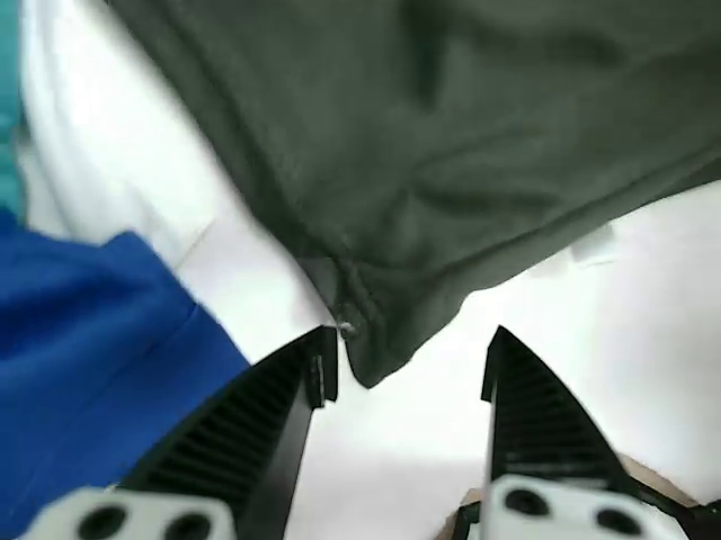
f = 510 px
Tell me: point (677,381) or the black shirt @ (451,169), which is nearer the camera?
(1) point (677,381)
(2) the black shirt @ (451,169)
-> 2
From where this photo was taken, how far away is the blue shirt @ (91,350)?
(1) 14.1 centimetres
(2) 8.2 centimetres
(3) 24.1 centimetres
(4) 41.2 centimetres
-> 1
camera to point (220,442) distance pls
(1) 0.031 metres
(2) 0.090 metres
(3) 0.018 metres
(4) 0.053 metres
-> 2
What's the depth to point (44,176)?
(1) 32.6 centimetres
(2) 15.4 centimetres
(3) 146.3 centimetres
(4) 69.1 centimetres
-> 2
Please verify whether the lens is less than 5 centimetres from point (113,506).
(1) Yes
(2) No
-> 2
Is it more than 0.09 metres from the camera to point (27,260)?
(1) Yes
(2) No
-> 1
